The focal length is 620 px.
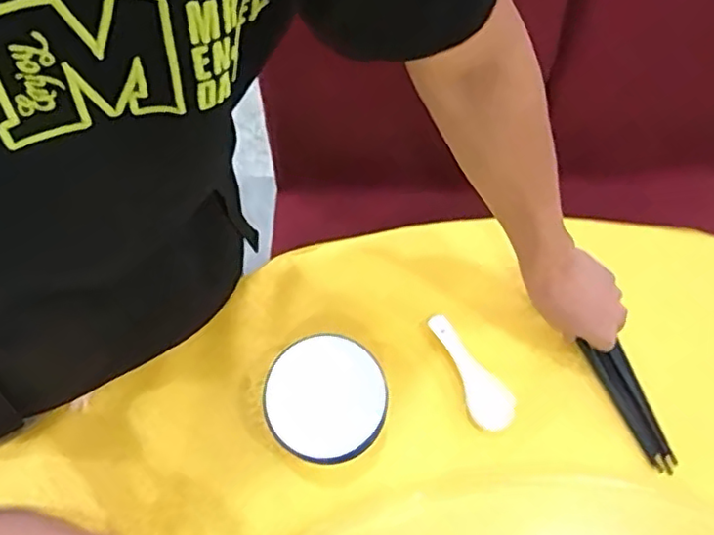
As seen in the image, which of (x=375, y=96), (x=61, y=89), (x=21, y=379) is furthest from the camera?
(x=375, y=96)

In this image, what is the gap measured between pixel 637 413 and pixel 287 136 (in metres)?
0.720

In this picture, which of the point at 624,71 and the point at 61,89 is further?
the point at 624,71

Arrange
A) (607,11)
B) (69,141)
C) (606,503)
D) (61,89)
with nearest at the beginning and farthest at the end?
(61,89), (69,141), (606,503), (607,11)

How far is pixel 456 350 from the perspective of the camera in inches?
26.29

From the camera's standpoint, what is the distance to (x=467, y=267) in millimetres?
730

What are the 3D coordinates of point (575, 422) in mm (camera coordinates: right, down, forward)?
(237, 168, 660)

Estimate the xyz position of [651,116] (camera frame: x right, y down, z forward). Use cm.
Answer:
(51.6, -26.5, 106.5)

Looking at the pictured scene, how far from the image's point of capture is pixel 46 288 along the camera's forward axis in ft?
1.181

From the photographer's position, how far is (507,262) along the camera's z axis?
732 mm

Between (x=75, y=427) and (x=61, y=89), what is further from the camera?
(x=75, y=427)

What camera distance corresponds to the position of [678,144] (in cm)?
105.4

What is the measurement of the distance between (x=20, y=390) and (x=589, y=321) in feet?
1.723

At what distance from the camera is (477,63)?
1.236ft

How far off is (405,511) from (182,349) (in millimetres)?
294

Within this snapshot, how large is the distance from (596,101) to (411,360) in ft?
2.364

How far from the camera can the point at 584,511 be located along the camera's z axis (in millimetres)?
625

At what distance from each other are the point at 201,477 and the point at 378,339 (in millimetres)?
234

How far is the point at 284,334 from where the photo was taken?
0.697 meters

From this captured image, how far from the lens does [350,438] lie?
57.3 cm

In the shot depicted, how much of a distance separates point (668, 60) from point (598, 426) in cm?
69.2

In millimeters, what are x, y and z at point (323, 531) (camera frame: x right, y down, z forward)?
(-33, 266, 625)

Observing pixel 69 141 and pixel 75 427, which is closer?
pixel 69 141
